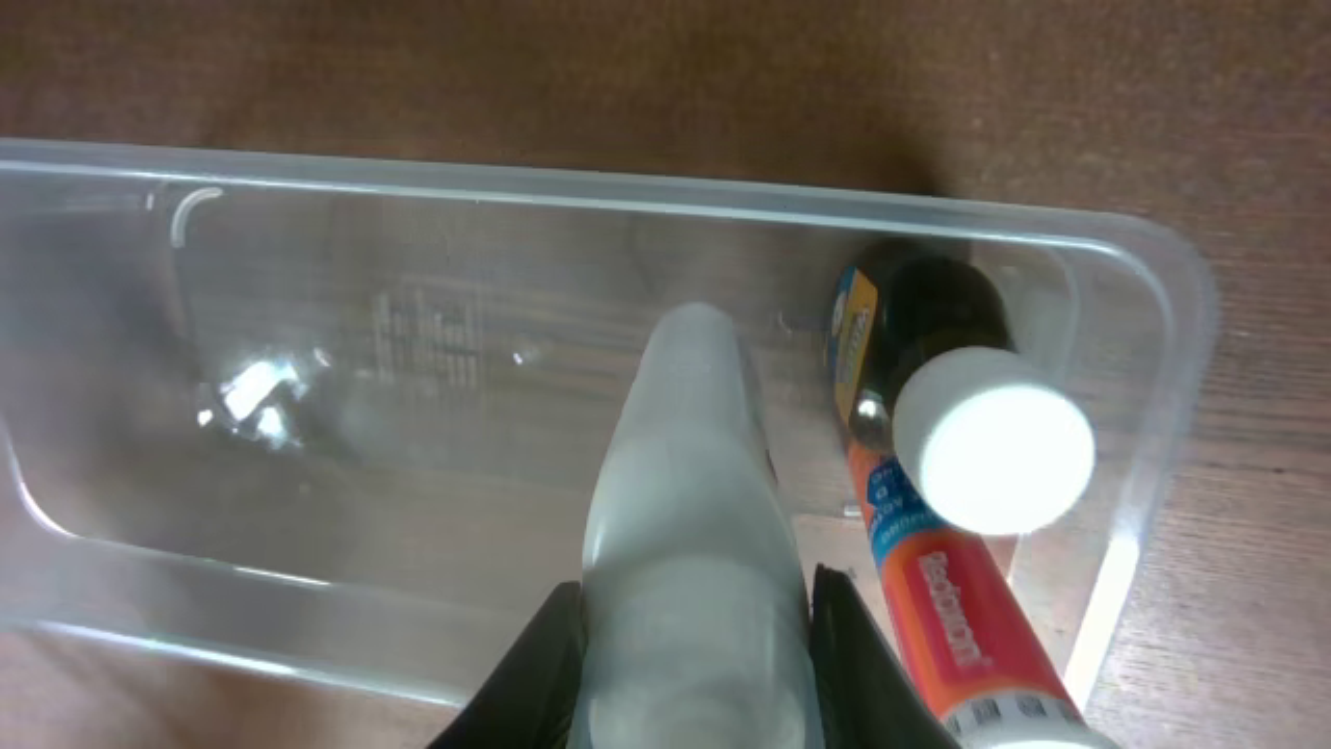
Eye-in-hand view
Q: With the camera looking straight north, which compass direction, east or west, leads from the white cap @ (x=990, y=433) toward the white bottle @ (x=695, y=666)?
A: west
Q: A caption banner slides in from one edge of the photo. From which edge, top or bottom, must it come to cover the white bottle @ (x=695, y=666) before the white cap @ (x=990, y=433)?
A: bottom
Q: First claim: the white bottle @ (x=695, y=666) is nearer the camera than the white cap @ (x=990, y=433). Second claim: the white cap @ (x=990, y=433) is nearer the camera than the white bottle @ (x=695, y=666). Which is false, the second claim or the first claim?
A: the second claim
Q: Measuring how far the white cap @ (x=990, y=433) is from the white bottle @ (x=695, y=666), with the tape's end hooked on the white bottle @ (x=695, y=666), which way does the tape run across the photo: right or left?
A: right
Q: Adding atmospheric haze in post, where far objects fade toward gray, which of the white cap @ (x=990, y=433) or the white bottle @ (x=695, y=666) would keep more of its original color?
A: the white bottle
